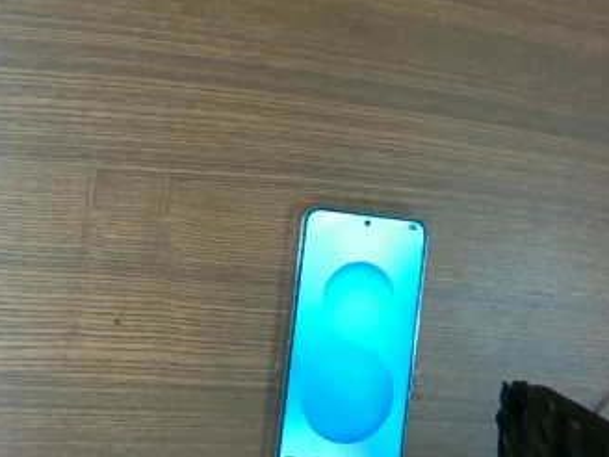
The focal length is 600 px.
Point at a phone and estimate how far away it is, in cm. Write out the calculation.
Position in the image: (364, 251)
Edges: (290, 346), (412, 361)
Apparent size = sqrt((412 - 290)^2 + (361 - 346)^2) = 123 px
Real size: about 6.7 cm
Depth = focal length * real size / apparent size = 600 * 6.7 / 123 = 32.7 cm
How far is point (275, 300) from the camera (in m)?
0.316
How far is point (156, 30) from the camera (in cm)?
30.6
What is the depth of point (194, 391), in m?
0.306
